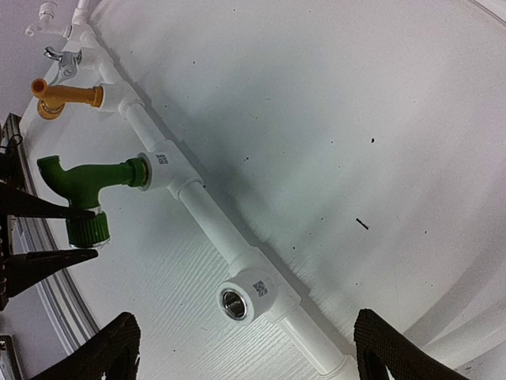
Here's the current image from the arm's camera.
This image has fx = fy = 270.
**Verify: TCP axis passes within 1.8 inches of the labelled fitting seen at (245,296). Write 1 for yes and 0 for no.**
0

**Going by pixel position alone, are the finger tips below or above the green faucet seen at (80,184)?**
below

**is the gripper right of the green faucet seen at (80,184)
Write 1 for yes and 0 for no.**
1

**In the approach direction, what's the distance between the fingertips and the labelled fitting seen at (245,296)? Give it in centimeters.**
~7.0 centimeters

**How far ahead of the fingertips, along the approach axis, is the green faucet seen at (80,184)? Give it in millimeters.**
~118 millimeters

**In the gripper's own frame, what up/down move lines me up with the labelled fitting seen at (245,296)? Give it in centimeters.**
down: 6.2 centimeters

